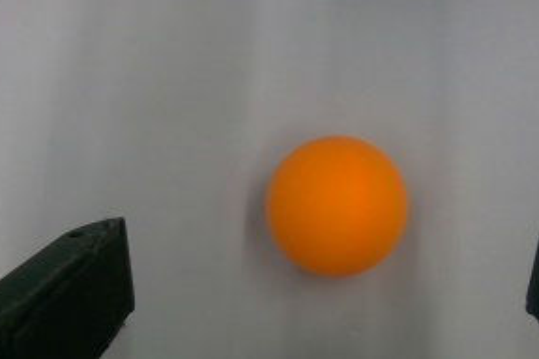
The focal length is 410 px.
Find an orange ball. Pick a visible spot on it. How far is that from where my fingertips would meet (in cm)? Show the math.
Where the fingertips would meet: at (328, 232), depth ≈ 11.4 cm
Orange ball: at (335, 193), depth ≈ 10.5 cm
Forward = object depth - fingertip depth = 10.5 - 11.4 = -0.9 cm
Right of the fingertips ≈ 0.1 cm
Down from the fingertips ≈ -1.1 cm
Straight-line distance = sqrt(forward^2 + right^2 + down^2) = sqrt((-0.9)^2 + 0.1^2 + (-1.1)^2) = 1.4 cm
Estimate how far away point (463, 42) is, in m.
0.142
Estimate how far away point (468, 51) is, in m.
0.142
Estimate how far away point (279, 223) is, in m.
0.111
